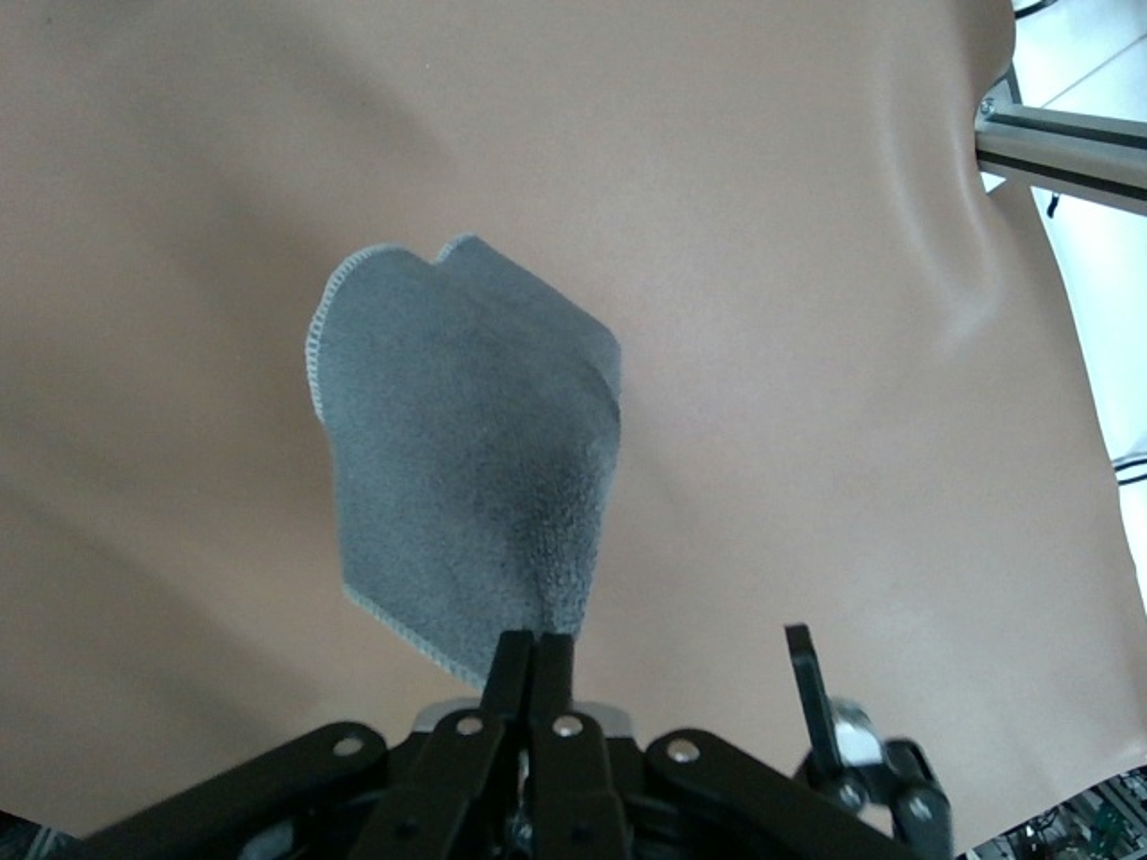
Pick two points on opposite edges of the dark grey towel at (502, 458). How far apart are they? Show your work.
True size ≈ 8.3 cm
Opposite edges: (336, 476), (616, 446)
Size in the image = sqrt((616 - 336)^2 + (476 - 446)^2) = 282 px
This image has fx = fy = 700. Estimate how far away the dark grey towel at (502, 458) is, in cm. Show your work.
Distance from the camera = focal length * true size / size in the image = 700 * 8.3 / 282 = 20.6 cm
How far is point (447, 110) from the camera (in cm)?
47.8
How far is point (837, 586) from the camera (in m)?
0.800
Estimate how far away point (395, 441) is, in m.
0.194
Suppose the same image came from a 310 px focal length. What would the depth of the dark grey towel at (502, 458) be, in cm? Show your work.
Distance from the camera = focal length * true size / size in the image = 310 * 8.3 / 282 = 9.1 cm
